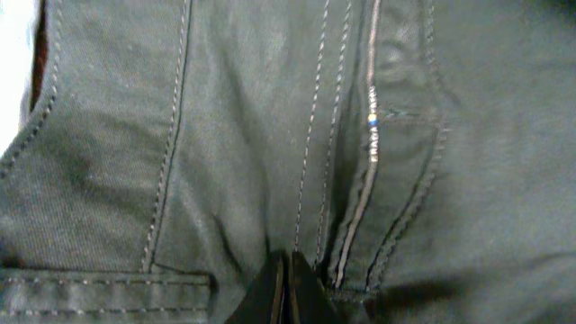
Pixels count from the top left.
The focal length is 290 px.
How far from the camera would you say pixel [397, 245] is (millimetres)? 140
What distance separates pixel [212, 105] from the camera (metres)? 0.115
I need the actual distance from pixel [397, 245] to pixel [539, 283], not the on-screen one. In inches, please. 3.6
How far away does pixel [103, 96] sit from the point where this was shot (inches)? 4.1
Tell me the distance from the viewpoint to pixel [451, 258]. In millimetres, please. 147
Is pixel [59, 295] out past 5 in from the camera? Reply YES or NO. NO
